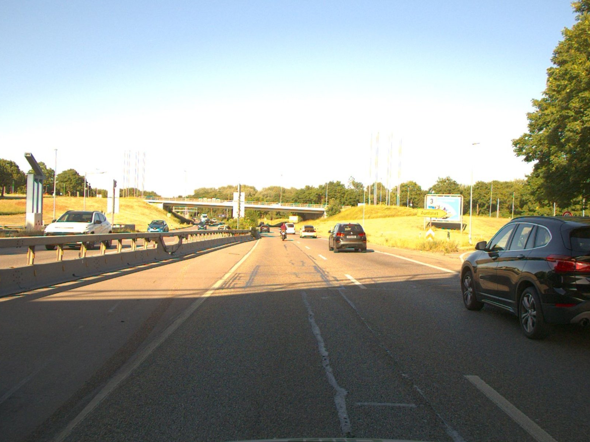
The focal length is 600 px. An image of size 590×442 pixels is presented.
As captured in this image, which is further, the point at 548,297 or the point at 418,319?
the point at 418,319

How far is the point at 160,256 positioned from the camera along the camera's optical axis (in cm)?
2104

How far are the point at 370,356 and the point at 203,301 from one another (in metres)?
5.43

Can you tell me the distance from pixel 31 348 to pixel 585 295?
626 cm

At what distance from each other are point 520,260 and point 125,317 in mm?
5972

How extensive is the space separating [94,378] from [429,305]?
699 centimetres

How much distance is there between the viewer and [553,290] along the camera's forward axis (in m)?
7.47

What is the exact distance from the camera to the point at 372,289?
13826 millimetres

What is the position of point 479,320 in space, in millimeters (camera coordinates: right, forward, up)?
(2916, 9376, -1503)

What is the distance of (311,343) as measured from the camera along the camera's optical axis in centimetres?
755

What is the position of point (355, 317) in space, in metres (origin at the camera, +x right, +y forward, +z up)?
(0.99, 9.68, -1.49)

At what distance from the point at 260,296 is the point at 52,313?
4500 millimetres

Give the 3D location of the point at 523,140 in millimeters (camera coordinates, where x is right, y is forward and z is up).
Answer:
(18928, 48932, 6353)

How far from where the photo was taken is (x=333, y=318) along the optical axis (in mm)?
9703

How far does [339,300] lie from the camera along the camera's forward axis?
1188cm

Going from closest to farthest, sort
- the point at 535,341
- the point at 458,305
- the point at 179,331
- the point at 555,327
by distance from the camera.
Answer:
the point at 555,327
the point at 535,341
the point at 179,331
the point at 458,305

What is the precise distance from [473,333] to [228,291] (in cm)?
630

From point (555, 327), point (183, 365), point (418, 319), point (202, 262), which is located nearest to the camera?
point (183, 365)

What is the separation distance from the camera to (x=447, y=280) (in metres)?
16.4

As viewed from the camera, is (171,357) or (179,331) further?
(179,331)

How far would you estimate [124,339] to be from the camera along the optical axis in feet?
24.9

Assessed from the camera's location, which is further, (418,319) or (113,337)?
(418,319)

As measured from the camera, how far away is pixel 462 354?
695 centimetres
